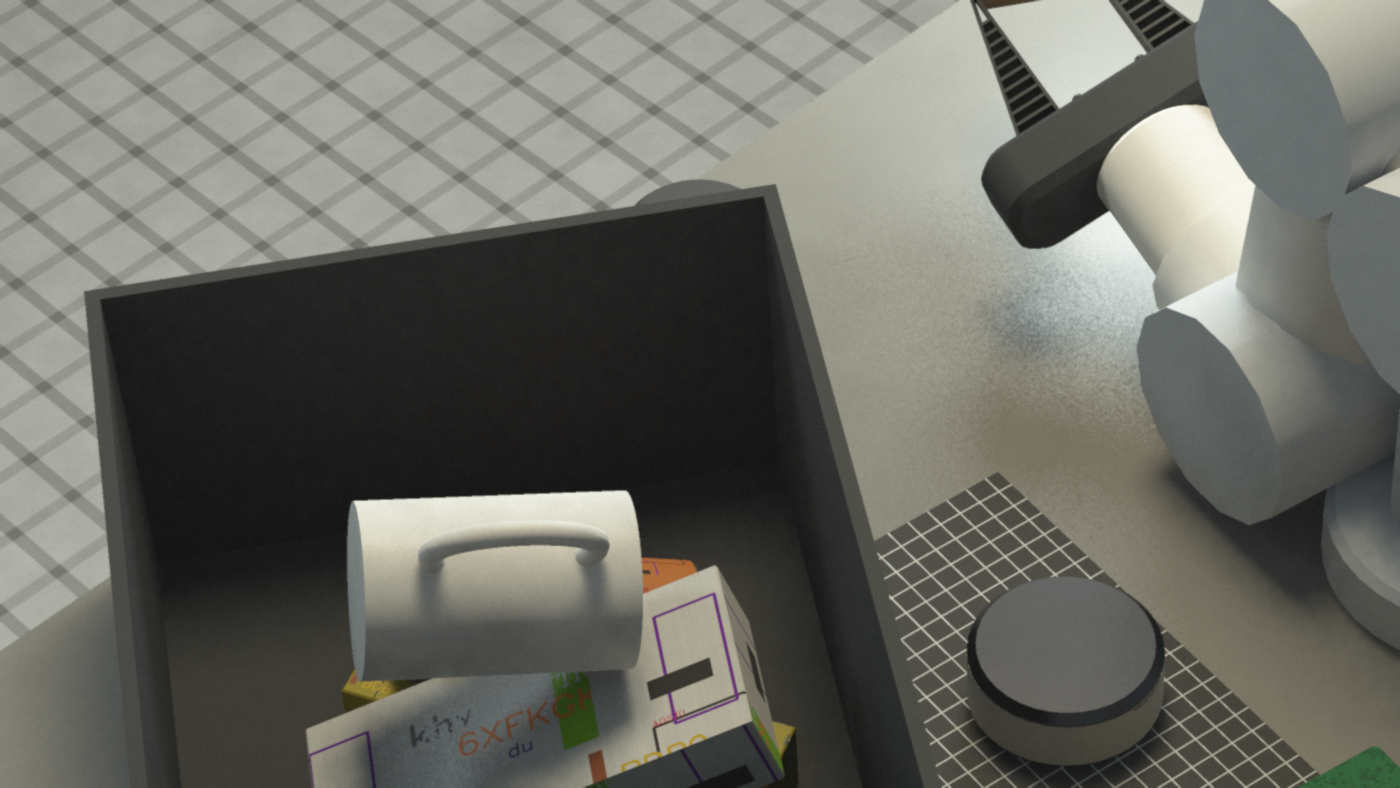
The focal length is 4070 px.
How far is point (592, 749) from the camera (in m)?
1.66
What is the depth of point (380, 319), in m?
1.77
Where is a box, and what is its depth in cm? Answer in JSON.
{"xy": [579, 717], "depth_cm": 167.2}
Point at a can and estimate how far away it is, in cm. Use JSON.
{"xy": [1065, 671], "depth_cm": 173.4}
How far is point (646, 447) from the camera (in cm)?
185.1
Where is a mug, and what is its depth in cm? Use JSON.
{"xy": [494, 585], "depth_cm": 162.1}
